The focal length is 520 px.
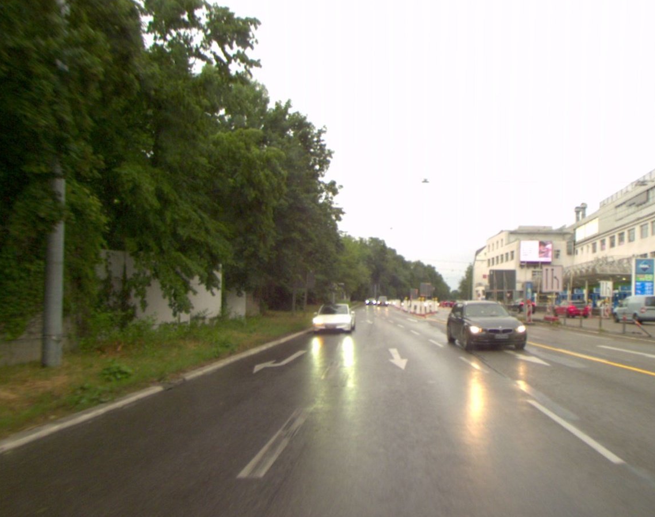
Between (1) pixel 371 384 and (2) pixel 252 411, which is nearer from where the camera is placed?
(2) pixel 252 411

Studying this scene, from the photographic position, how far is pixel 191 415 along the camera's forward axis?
808 centimetres

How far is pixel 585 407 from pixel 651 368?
4.92 meters

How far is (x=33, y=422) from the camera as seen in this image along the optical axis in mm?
7139

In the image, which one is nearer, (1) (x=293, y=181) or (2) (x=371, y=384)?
(2) (x=371, y=384)

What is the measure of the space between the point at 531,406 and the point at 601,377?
326 cm

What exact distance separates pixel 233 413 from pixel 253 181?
44.9ft

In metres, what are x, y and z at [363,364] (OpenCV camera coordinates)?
(1.00, 2.76, 13.28)

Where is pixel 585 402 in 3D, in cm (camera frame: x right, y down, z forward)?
(402, 222, 758)

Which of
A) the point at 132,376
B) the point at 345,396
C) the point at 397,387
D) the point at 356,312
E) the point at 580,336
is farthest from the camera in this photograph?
the point at 356,312

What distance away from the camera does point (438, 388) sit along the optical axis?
926cm

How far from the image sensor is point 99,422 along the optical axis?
7.68 m

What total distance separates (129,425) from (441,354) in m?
9.26

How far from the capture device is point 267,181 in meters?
20.4

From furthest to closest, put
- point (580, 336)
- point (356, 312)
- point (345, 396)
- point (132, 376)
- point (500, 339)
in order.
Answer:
point (356, 312), point (580, 336), point (500, 339), point (132, 376), point (345, 396)

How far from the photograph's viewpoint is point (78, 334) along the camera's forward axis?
12964 mm

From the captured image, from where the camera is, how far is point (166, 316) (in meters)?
19.0

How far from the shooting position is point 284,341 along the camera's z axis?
20357 millimetres

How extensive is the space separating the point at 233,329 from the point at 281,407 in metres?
14.8

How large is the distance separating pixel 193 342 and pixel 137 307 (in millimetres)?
2304

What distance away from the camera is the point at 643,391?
8.23 metres

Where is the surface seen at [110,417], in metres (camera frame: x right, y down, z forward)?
(-3.16, 2.39, 8.00)
